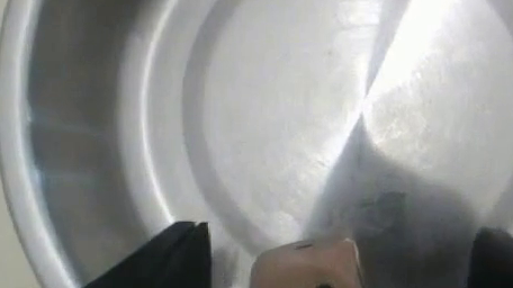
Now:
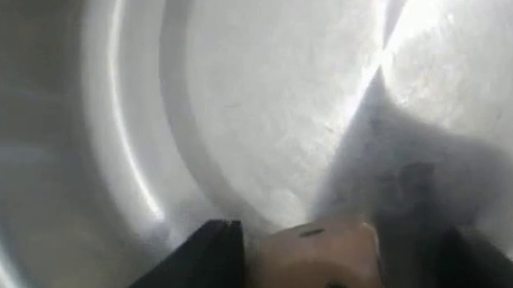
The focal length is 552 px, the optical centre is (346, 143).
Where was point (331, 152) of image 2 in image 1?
[322, 182]
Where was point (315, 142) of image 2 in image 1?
[309, 173]
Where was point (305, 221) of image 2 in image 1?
[300, 238]
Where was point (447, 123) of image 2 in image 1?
[415, 159]
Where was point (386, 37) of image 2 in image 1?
[367, 89]
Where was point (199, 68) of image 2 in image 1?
[213, 111]
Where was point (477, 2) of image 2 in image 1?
[439, 63]
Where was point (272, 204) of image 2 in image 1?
[271, 224]
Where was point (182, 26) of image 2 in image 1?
[201, 77]
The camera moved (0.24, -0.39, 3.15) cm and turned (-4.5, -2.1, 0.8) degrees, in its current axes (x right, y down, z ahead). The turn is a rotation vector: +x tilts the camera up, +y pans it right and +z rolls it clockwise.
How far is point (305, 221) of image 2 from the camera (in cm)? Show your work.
In image 1: (300, 238)
Lens distortion: small
Without the rotation = (300, 238) rotated by (4.5, 2.1, -0.8) degrees = (322, 194)
Parallax in y = 194 − 221 = -27 px
Pixels from centre = 194 − 143 = 51 px
Depth = (focal length × move down − pixels from centre × move ahead) ÷ parallax = (552 × (-0.39) − 51 × 3.15) ÷ (-27) = (-215.28 − 160.65) ÷ (-27) = -375.93 ÷ (-27) = 13.9 cm
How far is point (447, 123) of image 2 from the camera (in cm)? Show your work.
In image 1: (415, 159)
Lens distortion: small
Without the rotation = (415, 159) rotated by (4.5, 2.1, -0.8) degrees = (436, 114)
Parallax in x = 436 − 447 = -11 px
Pixels from centre = 436 − 346 = 90 px
Depth = (focal length × move right − pixels from centre × move ahead) ÷ parallax = (552 × 0.24 − 90 × 3.15) ÷ (-11) = (132.48 − 283.5) ÷ (-11) = -151.02 ÷ (-11) = 13.7 cm
